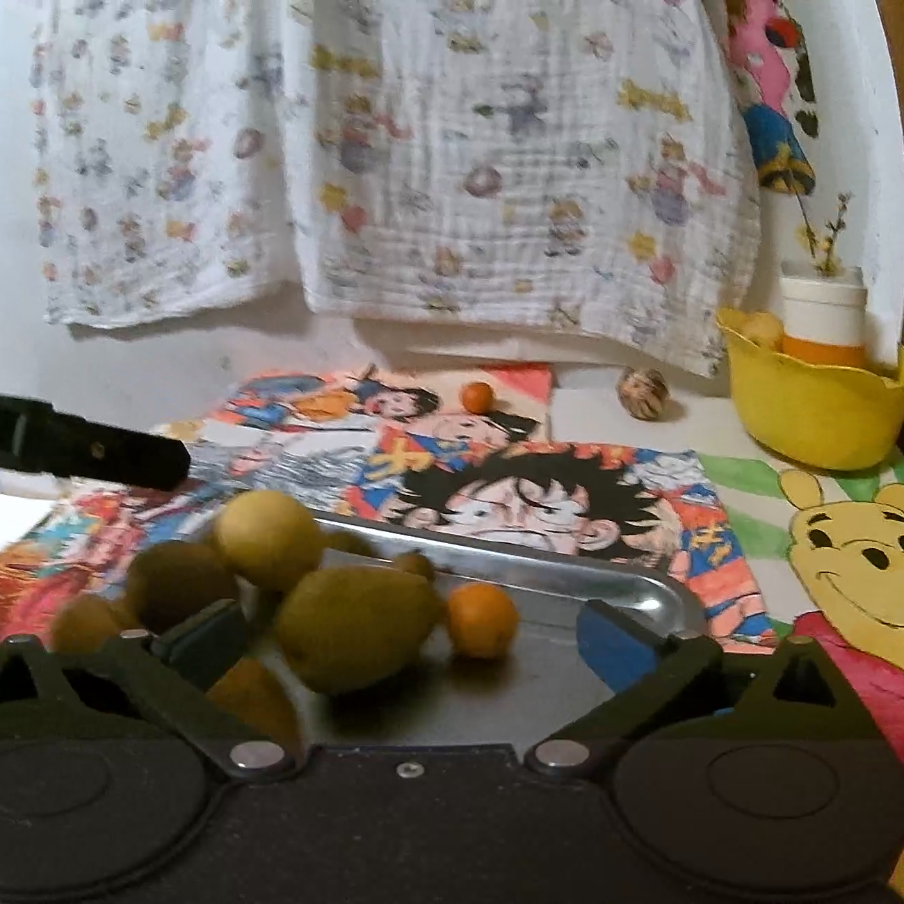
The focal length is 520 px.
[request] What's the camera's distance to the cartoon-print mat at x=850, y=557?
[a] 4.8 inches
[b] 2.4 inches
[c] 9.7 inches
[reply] c
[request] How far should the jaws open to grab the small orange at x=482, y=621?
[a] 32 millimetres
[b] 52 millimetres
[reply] a
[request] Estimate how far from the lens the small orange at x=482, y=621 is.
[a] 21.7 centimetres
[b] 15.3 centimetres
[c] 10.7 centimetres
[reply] a
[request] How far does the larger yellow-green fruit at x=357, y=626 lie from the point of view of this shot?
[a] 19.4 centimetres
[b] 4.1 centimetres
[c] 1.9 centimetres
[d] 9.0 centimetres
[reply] a
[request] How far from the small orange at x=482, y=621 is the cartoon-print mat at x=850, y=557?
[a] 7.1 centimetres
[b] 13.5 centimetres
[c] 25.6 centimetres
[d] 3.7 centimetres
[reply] c
